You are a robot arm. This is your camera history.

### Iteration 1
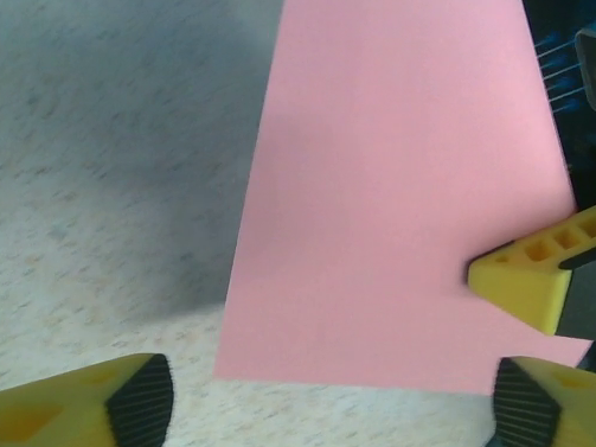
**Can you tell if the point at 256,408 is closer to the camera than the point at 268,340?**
no

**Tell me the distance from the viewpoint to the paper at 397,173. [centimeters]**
16.8

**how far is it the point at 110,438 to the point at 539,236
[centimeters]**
17.3


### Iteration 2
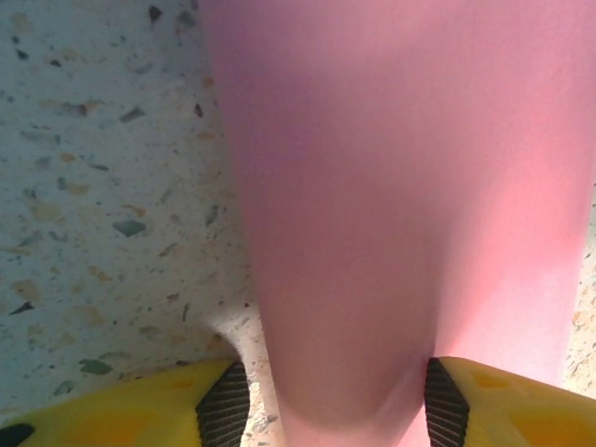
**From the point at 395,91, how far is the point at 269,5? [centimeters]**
2.5

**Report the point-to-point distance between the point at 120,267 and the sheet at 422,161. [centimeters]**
5.5

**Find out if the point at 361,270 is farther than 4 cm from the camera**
yes

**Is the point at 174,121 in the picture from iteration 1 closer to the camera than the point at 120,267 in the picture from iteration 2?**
no

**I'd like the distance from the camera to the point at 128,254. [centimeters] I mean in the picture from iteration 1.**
26.4

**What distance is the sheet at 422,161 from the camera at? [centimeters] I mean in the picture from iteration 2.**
8.4

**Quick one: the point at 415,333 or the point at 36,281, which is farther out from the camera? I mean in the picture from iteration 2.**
point at 415,333

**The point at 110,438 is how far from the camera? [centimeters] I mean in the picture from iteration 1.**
7.2

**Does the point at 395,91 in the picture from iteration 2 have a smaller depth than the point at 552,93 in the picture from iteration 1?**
yes

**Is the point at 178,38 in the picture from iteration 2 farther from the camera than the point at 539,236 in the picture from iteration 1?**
no

